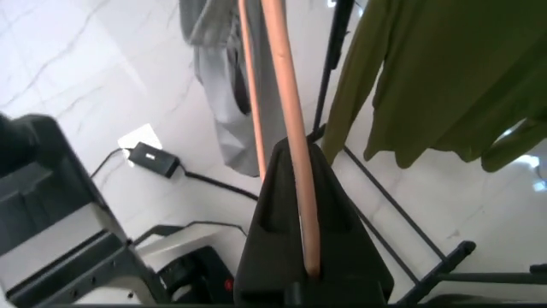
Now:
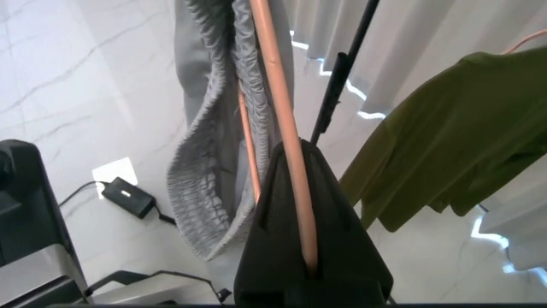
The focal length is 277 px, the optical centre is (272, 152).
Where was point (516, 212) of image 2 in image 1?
out of view
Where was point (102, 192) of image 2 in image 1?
[129, 158]
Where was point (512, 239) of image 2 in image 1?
[542, 158]
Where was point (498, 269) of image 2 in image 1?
[528, 188]
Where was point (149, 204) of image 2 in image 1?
[174, 163]
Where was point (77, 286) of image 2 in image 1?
[117, 238]
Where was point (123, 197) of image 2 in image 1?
[148, 160]
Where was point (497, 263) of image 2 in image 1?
[527, 182]
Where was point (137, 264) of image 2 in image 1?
[172, 218]
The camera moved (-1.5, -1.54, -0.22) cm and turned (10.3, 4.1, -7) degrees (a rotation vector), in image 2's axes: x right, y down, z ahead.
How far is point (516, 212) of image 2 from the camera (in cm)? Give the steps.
Match in image 1: out of view, so can't triangulate
Depth by eye ≈ 111.4 cm
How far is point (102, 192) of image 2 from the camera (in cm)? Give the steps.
Match in image 1: (129, 158)
Lens distortion: small
With the camera's turn undone = (129, 158) rotated by (-10.3, -4.1, 7) degrees = (98, 190)
Parallax in x = 98 - 102 = -4 px, too small to triangulate
Depth by eye ≈ 114.0 cm
